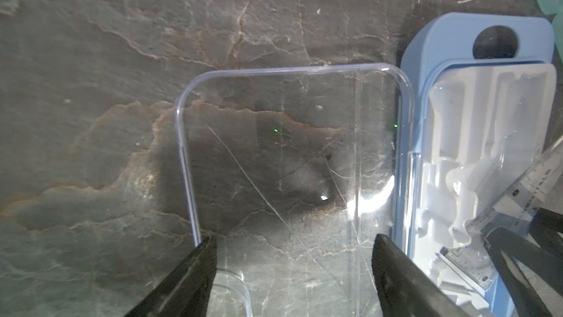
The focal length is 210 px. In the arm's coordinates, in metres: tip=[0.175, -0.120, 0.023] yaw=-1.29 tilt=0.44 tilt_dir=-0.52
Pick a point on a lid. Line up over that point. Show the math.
Lid: at (294, 140)
Spot straight below the gripper: (286, 233)
Gap right in the image ≈ 0.004 m
Gap up in the image ≈ 0.047 m
Image right, in the arm's axes = (cos(yaw), sin(yaw)) = (cos(-1.29), sin(-1.29)) = (0.277, -0.961)
Image up, in the arm's axes = (-sin(yaw), cos(yaw)) = (0.961, 0.277)
Move = gap right · image right + gap up · image up = 0.004 · (0.277, -0.961) + 0.047 · (0.961, 0.277) = (0.046, 0.009) m
New position = tip + move = (0.175, -0.120) + (0.046, 0.009) = (0.221, -0.111) m
Length of the move = √(0.046² + 0.009²) = 0.047 m
Lined up already (within 0.02 m)? 0.047 ≥ 0.02, so no
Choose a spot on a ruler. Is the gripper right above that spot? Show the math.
Ruler: at (512, 209)
Spot straight below the gripper: (286, 233)
Gap right in the image ≈ 0.138 m
Gap up in the image ≈ 0.001 m
Image right, in the arm's axes = (cos(yaw), sin(yaw)) = (cos(-1.29), sin(-1.29)) = (0.277, -0.961)
Image up, in the arm's axes = (-sin(yaw), cos(yaw)) = (0.961, 0.277)
Move = gap right · image right + gap up · image up = 0.138 · (0.277, -0.961) + 0.001 · (0.961, 0.277) = (0.039, -0.132) m
New position = tip + move = (0.175, -0.120) + (0.039, -0.132) = (0.214, -0.252) m
Length of the move = √(0.039² + (-0.132)²) = 0.138 m
Lined up (within 0.02 m)? 0.138 ≥ 0.02, so no
